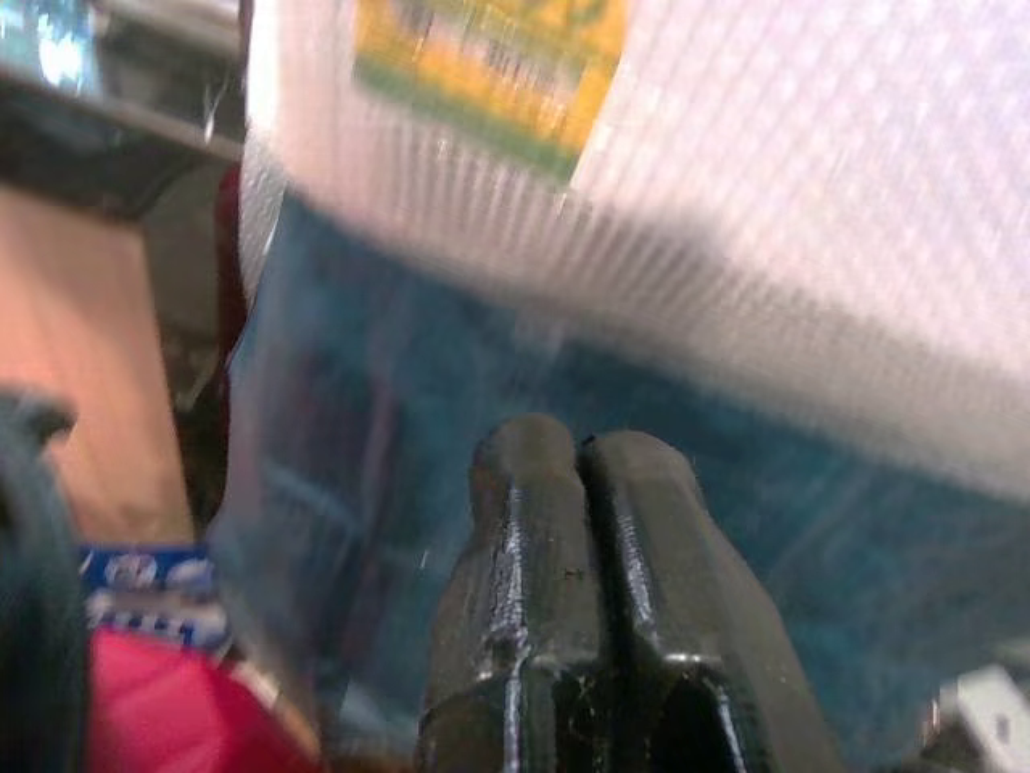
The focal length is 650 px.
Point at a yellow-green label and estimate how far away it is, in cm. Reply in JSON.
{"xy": [483, 66], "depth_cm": 19.5}
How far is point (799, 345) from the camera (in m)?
0.25
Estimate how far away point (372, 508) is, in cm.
39.2
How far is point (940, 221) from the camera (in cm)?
20.3
